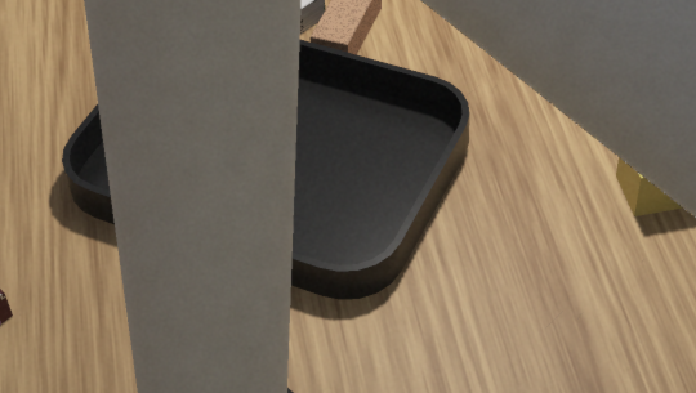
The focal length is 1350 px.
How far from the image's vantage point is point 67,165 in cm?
110.4

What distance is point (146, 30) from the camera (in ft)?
1.534

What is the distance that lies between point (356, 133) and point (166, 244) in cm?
60.4

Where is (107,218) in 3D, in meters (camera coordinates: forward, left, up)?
(1.103, 0.197, -0.018)

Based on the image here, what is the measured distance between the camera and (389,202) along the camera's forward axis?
1105 mm

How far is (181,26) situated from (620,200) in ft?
2.286

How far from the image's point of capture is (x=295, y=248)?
42.38 inches

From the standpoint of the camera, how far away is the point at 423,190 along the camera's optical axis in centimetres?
106.9

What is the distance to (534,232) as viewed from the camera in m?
1.081

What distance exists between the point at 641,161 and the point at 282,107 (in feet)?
0.591

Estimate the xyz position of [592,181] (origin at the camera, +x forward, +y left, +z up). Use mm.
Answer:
(1116, -201, 13)

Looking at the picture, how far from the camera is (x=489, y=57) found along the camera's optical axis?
4.009ft

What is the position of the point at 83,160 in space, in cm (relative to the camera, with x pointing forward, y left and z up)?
(114.6, 22.6, 3.1)

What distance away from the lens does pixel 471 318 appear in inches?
40.40

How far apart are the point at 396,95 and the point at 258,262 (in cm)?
61.2

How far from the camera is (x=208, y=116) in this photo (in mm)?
502
